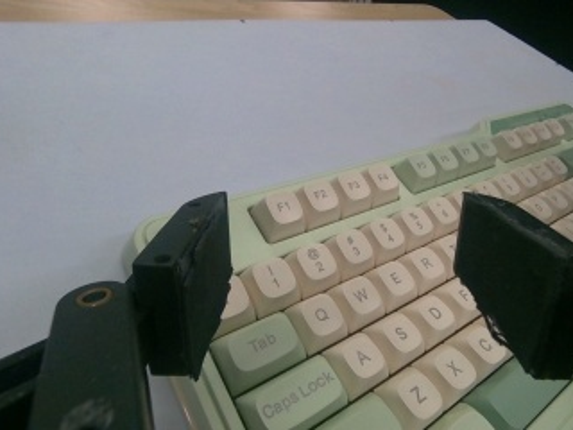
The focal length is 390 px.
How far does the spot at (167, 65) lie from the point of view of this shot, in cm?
It's about 28.5cm away.
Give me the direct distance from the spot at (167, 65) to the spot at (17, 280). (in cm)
My estimate is 18.8cm.
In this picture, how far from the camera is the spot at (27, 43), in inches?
Around 10.5in.
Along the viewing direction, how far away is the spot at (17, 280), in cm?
Roughly 15.5cm.
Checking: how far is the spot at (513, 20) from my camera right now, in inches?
The camera is 25.0in from the spot at (513, 20).
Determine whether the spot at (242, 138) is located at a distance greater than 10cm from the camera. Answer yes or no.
Yes
